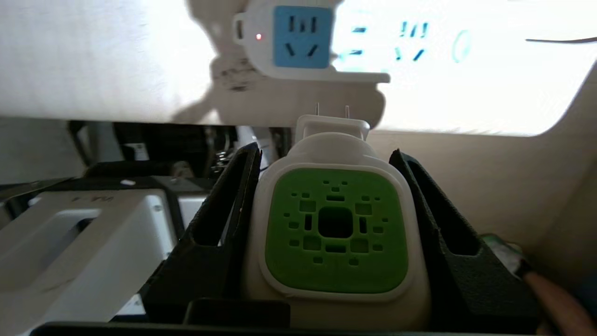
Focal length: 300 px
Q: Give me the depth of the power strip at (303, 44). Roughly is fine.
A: 18 cm or so.
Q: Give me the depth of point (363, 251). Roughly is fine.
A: 8 cm or so.
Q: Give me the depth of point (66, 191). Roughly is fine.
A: 40 cm or so.
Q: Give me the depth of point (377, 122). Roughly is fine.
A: 25 cm or so.
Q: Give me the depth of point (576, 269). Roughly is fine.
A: 107 cm or so.
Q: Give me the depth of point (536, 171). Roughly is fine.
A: 105 cm or so.
